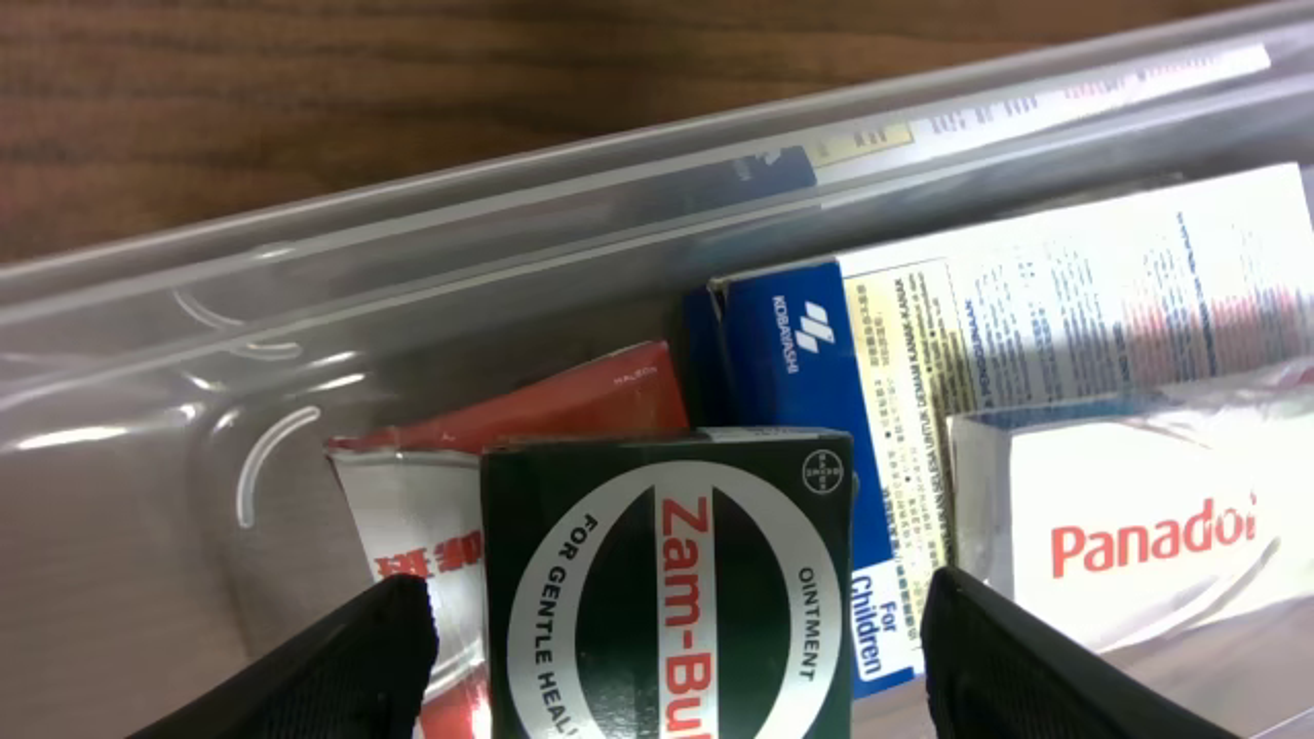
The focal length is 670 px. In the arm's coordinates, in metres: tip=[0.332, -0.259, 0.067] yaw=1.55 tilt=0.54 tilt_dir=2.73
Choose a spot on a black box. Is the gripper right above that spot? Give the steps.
Black box: at (668, 540)
Spot straight below the gripper: (636, 578)
Gap right in the picture ≈ 0.006 m
Gap up in the picture ≈ 0.006 m
Picture right, in the arm's axes = (cos(yaw), sin(yaw)) = (cos(1.55), sin(1.55)) = (0.021, 1.000)
Picture up, in the arm's axes = (-sin(yaw), cos(yaw)) = (-1.000, 0.021)
Move = gap right × picture right + gap up × picture up = 0.006 × (0.021, 1.000) + 0.006 × (-1.000, 0.021) = (-0.006, 0.006) m
New position = tip + move = (0.332, -0.259) + (-0.006, 0.006) = (0.326, -0.253) m
Length of the move = √((-0.006)² + 0.006²) = 0.008 m
Lined up (within 0.02 m)? 0.008 < 0.02, so yes
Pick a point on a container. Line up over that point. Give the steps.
Container: at (230, 339)
Spot straight below the gripper: (636, 578)
Gap right in the picture ≈ -0.084 m
Gap up in the picture ≈ 0.042 m
Picture right, in the arm's axes = (cos(yaw), sin(yaw)) = (cos(1.55), sin(1.55)) = (0.021, 1.000)
Picture up, in the arm's axes = (-sin(yaw), cos(yaw)) = (-1.000, 0.021)
Move = gap right × picture right + gap up × picture up = -0.084 × (0.021, 1.000) + 0.042 × (-1.000, 0.021) = (-0.044, -0.083) m
New position = tip + move = (0.332, -0.259) + (-0.044, -0.083) = (0.288, -0.342) m
Length of the move = √((-0.044)² + (-0.083)²) = 0.094 m
Lined up to begin with (within 0.02 m)? 0.094 ≥ 0.02, so no
